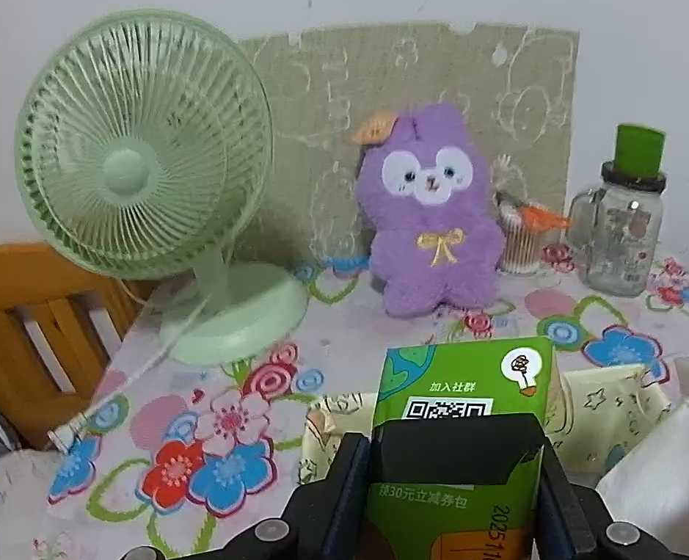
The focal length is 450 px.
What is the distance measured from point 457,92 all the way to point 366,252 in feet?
0.74

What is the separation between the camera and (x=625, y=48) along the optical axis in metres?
0.42

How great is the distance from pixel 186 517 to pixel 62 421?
56.9cm

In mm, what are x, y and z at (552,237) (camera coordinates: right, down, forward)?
(242, -54, 491)

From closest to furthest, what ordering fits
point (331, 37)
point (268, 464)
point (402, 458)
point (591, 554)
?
point (591, 554)
point (402, 458)
point (268, 464)
point (331, 37)

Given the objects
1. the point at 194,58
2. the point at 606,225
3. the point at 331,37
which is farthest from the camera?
the point at 331,37

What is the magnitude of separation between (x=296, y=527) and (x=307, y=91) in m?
0.48

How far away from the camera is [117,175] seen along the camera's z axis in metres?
0.28

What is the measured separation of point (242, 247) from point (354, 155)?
0.18 meters

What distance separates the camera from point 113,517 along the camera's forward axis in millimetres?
286

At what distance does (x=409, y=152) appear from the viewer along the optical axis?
439 millimetres

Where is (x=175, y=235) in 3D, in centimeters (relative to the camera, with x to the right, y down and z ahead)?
(-13.1, -3.6, 33.1)

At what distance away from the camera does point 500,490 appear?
0.08 metres

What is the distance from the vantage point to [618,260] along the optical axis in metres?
0.41

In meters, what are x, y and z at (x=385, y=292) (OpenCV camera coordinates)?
(0.042, 0.013, 0.458)

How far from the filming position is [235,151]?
1.036ft

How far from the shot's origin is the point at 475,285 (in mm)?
432

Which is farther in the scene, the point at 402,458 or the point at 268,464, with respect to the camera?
the point at 268,464

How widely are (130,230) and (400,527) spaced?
0.30 m

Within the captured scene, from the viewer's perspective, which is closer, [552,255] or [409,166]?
[409,166]

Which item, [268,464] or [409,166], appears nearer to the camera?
[268,464]

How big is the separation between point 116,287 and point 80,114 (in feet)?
1.06

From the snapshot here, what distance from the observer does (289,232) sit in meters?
0.56
